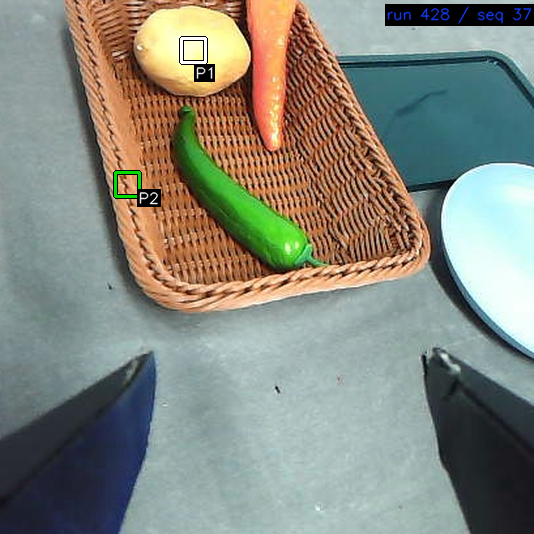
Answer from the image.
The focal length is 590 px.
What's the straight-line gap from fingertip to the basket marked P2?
From the end effector fingertips to the basket marked P2 it is 24.0 cm.
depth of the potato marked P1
From where the picture was taken, the potato marked P1 is about 42.2 cm away.
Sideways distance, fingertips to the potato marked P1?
The off-center distance of the potato marked P1 from the gripper centerline is 7.0 cm to the left.
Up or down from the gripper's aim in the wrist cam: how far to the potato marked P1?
In the tool frame, the up-or-down offset from the tool line to the potato marked P1 is 5.7 cm up.
